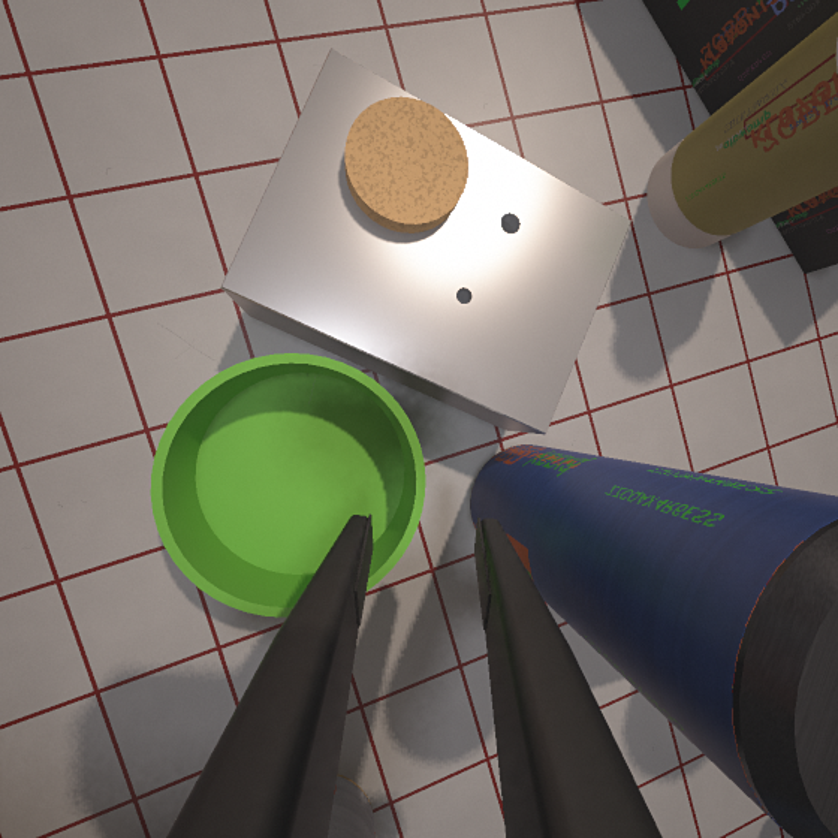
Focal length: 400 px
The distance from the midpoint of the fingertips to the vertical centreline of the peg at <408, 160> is 11.6 cm.
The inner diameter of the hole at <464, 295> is 0.6 cm.
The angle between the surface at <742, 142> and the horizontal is 90 deg.
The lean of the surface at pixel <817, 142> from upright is 0 deg.
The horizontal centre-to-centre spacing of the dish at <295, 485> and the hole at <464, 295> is 8.8 cm.
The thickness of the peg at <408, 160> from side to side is 4.1 cm.
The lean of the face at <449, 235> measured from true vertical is 90 deg.
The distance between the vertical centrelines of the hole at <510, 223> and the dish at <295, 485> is 12.0 cm.
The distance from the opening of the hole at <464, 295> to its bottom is 1.2 cm.
